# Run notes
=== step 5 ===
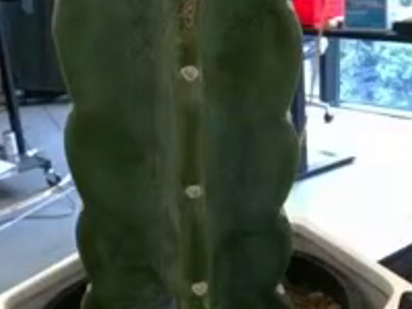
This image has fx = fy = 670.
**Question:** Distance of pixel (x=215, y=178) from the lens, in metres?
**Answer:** About 0.19 m

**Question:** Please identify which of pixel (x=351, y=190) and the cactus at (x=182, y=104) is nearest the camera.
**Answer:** The cactus at (x=182, y=104)

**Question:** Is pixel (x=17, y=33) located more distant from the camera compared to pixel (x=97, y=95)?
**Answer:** Yep

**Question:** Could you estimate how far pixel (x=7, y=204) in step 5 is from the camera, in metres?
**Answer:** About 3.03 m

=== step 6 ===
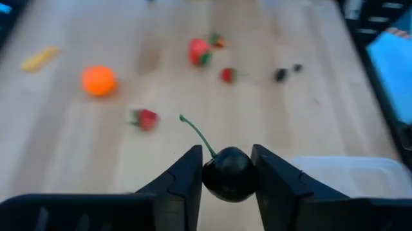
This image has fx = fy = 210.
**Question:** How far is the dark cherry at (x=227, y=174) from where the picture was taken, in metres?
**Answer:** About 0.09 m

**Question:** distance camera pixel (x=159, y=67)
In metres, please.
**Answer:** About 0.39 m

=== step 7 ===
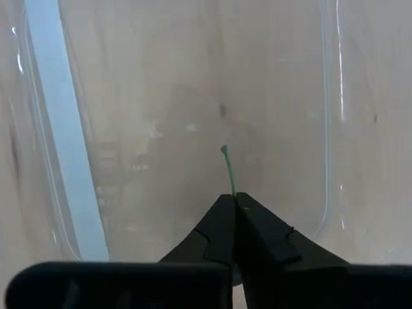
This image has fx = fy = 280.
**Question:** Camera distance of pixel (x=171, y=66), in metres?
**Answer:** About 0.11 m

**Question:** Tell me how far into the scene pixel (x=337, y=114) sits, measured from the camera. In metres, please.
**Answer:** About 0.12 m

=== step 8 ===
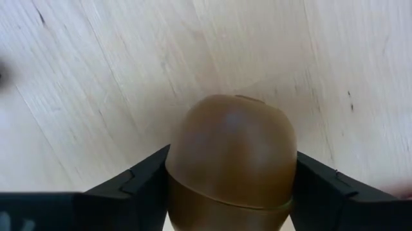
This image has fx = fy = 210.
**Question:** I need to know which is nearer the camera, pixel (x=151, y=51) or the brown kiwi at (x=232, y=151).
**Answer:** The brown kiwi at (x=232, y=151)

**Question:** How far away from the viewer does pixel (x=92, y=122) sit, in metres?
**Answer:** About 0.11 m

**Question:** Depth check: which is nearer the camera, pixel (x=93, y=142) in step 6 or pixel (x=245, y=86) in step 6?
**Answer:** Pixel (x=93, y=142) in step 6

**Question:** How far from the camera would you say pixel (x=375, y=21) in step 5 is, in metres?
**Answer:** About 2.25 m

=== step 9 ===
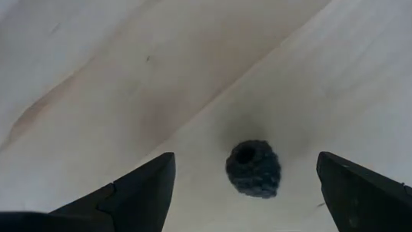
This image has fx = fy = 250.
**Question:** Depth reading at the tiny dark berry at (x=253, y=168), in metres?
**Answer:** About 0.10 m

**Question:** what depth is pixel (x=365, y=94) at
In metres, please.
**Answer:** About 0.10 m

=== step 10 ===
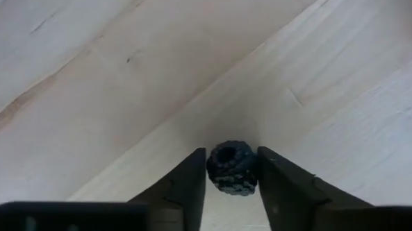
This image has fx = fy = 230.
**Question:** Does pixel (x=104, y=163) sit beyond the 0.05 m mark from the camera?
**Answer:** Yep

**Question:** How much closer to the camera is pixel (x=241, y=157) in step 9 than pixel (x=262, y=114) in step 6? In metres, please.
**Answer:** 0.26 m

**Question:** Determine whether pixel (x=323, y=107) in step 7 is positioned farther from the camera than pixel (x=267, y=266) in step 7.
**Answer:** Yep

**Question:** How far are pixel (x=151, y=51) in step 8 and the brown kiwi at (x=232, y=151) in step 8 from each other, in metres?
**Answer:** About 0.06 m

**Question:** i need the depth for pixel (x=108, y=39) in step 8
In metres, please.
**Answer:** About 0.10 m

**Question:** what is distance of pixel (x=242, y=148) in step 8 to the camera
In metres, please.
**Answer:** About 0.07 m

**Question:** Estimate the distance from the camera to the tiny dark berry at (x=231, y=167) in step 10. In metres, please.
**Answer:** About 0.09 m

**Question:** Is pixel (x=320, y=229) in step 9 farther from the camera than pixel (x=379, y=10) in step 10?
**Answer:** Yep

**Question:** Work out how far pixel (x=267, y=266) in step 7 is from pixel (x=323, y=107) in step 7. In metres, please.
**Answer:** About 0.08 m

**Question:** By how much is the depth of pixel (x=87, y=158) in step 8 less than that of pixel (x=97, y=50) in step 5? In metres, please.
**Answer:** 0.07 m

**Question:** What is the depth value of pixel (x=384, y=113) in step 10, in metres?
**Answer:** About 0.11 m

